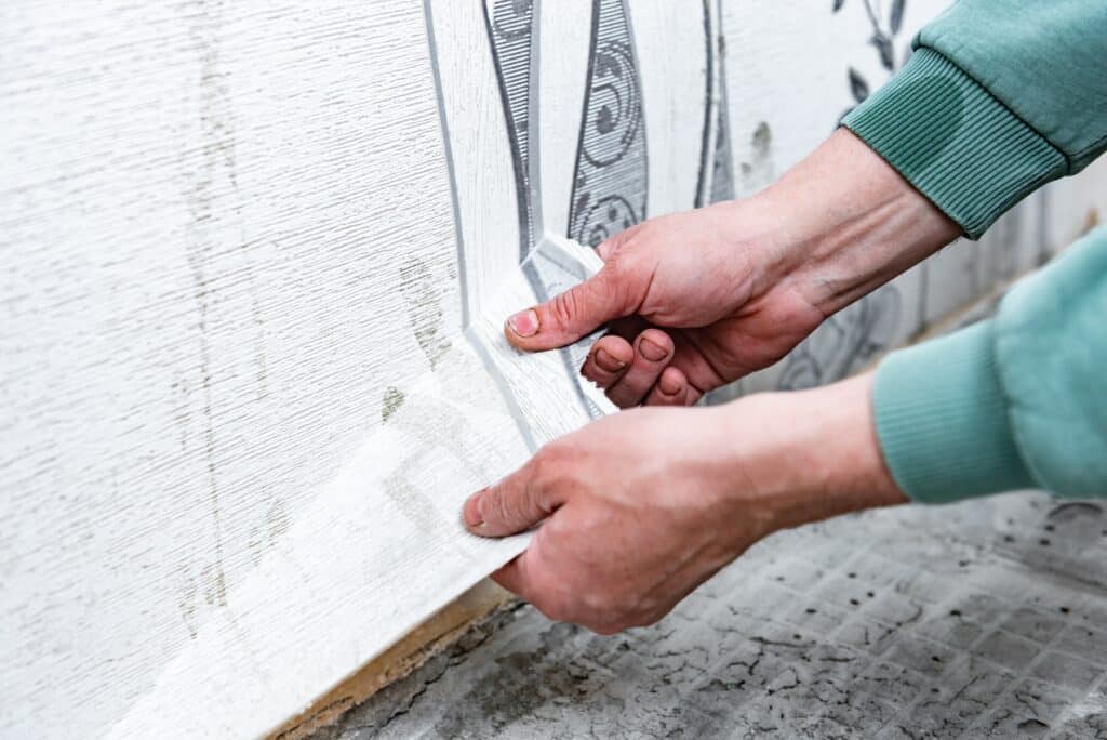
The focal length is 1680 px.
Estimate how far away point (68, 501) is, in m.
0.656
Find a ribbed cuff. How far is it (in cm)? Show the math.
Pixel: (956, 141)
Endpoints: (876, 92), (1032, 189)
Apparent size = √((1032 − 876)² + (189 − 92)²) = 184 px
Real size ≈ 8.5 cm
Distance = focal length × real size ÷ apparent size = 1680 × 8.5 ÷ 184 = 77.6 cm
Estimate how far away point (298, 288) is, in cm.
70.3
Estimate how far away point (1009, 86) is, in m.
0.752
